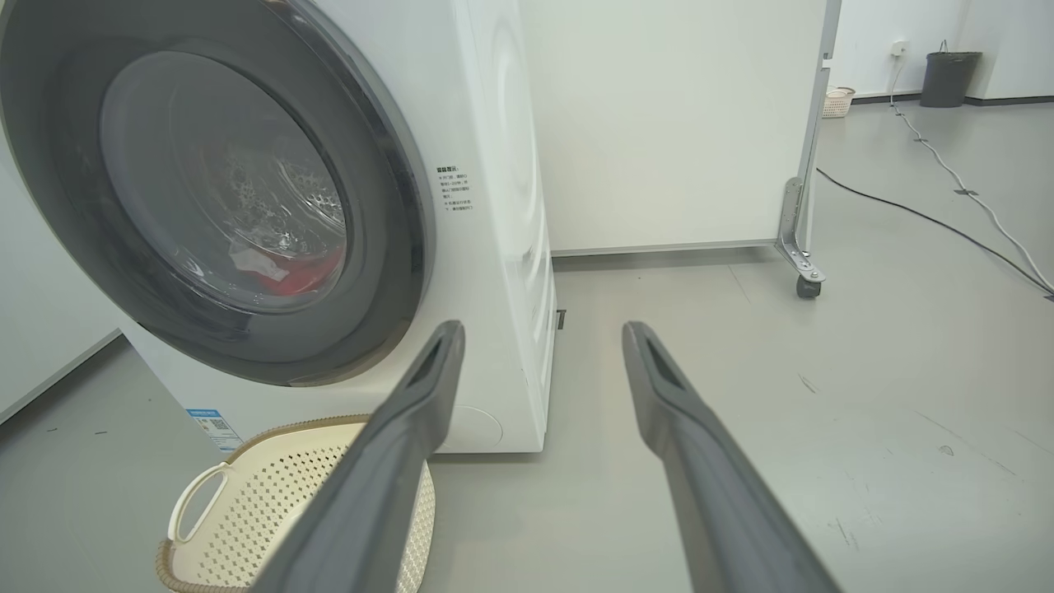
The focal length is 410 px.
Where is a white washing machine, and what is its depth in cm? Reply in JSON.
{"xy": [272, 147], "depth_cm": 45.7}
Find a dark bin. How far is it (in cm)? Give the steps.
Pixel: (949, 64)
Opposite edges: (946, 106), (954, 52)
Size in the image = √((954 - 946)² + (106 - 52)²) = 55 px
Physical size ≈ 27.8 cm
Depth = focal length · physical size / size in the image = 410 · 27.8 / 55 = 207.2 cm
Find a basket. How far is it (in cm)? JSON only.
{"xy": [276, 470], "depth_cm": 59.9}
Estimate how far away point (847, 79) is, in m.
2.42
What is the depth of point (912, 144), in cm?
175.7
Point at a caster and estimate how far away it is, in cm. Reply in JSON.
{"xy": [807, 287], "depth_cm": 91.7}
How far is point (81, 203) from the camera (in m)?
0.45
